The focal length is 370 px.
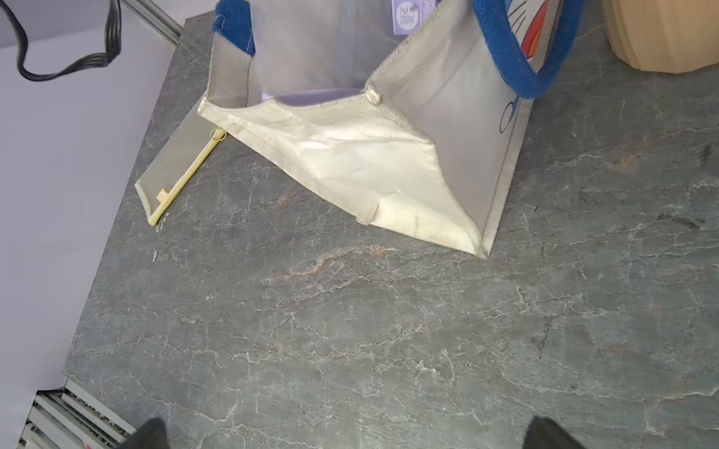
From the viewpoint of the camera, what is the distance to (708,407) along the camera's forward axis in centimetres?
26.5

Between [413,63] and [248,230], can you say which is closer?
[413,63]

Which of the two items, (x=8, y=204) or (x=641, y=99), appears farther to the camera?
(x=8, y=204)

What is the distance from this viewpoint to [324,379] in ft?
1.310

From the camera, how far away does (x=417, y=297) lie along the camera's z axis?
38.0 centimetres

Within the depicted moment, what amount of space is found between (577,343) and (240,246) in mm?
409

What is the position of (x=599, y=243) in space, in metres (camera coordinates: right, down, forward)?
(0.204, 0.016, 0.324)

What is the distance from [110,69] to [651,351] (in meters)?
0.886

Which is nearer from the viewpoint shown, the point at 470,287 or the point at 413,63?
the point at 413,63

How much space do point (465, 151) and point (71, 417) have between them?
0.741 metres

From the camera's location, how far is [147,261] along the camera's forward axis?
1.994 feet

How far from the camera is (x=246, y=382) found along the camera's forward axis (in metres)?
0.446

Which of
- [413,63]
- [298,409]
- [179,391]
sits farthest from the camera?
[179,391]

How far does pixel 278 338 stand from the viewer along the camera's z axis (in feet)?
1.453

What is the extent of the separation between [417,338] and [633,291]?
7.17 inches

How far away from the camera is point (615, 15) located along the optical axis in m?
0.308

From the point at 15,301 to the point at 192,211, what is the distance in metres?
0.345

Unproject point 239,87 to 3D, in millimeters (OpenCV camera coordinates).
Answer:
(-89, -95, 273)

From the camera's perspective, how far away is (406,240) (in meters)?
0.404

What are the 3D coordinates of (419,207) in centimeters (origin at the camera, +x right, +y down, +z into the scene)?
(5.9, -1.5, 37.4)

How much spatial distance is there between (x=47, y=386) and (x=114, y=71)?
56.0 cm

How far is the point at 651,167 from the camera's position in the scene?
1.060ft

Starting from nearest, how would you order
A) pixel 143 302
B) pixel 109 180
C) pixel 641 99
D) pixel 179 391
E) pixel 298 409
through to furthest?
1. pixel 641 99
2. pixel 298 409
3. pixel 179 391
4. pixel 143 302
5. pixel 109 180
